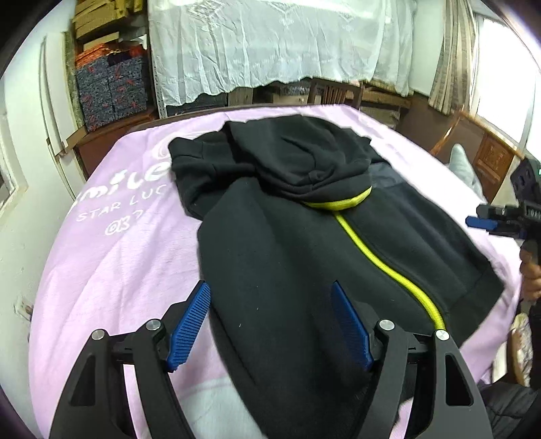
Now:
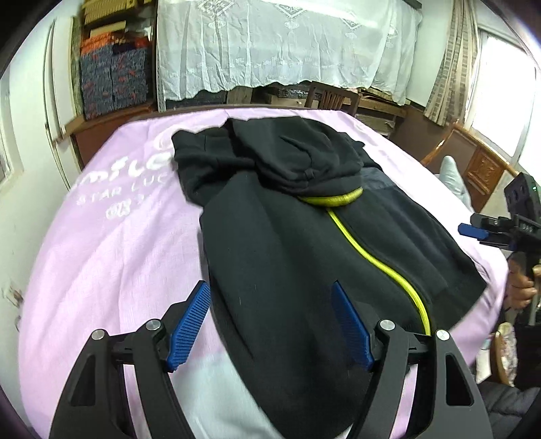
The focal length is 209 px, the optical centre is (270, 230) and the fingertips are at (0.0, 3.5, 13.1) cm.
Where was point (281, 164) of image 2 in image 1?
[281, 166]
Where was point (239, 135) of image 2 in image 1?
[237, 139]
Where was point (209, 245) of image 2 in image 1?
[207, 259]
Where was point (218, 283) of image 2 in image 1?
[215, 302]
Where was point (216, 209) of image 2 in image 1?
[215, 219]
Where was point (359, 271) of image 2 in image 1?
[367, 278]
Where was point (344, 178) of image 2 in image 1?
[351, 178]
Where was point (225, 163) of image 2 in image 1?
[224, 171]
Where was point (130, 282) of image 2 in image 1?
[129, 303]
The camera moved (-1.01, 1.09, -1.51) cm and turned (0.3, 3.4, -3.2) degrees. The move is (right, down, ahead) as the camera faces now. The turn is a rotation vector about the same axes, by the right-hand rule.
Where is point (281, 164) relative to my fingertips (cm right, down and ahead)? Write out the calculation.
In image 1: (281, 166)
Lens distortion: small
Without the rotation = (281, 166) rotated by (-0.3, -3.4, 3.2) degrees = (272, 168)
Disparity in x = 272 − 281 = -9 px, too small to triangulate
Estimated depth ≈ 26.9 cm
Right of the camera ≈ 1.4 cm
Down from the camera ≈ -8.9 cm
From the fingertips = (right, down, depth) − fingertips = (1.4, -8.9, 26.9) − (0.0, 3.5, 13.1) = (1.4, -12.4, 13.8) cm
Between the fingers? no
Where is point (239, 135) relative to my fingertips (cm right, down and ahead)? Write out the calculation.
In image 1: (237, 139)
Lens distortion: too large to triangulate
Estimated depth ≈ 30.3 cm
Right of the camera ≈ -5.0 cm
Down from the camera ≈ -15.1 cm
From the fingertips = (right, down, depth) − fingertips = (-5.0, -15.1, 30.3) − (0.0, 3.5, 13.1) = (-5.0, -18.6, 17.2) cm
Between the fingers? no
